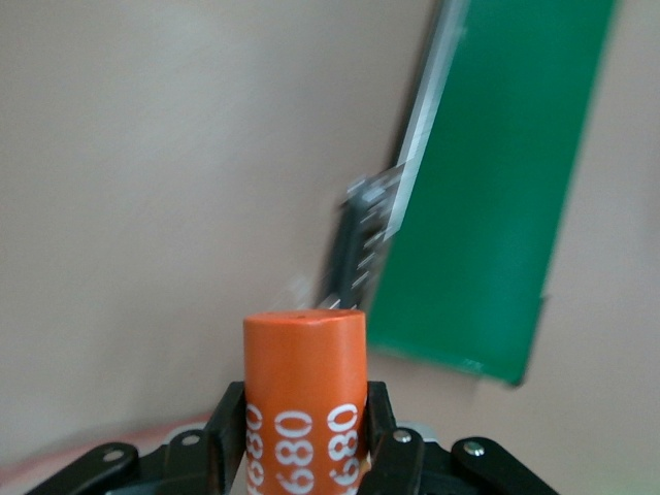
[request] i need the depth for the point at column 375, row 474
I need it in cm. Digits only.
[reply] 9.1
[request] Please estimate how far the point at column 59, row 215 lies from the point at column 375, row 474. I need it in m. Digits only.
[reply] 0.283
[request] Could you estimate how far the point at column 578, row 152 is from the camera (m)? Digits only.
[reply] 0.336
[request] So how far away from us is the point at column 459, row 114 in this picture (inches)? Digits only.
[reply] 11.8
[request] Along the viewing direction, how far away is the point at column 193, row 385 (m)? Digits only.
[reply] 0.304
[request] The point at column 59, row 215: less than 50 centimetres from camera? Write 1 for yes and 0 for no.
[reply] 1
